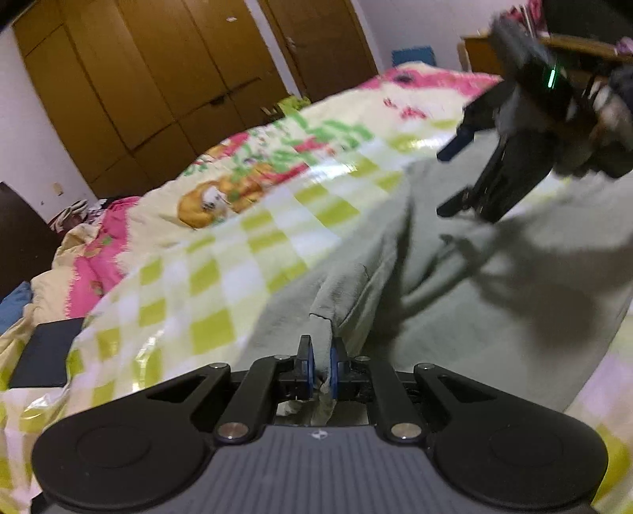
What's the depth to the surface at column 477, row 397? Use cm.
7.3
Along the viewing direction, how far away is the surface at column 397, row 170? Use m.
0.476
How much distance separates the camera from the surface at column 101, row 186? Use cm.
172.3
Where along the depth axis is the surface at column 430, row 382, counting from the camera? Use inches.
3.2
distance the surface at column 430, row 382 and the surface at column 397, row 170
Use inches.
18.1
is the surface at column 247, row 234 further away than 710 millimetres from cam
no
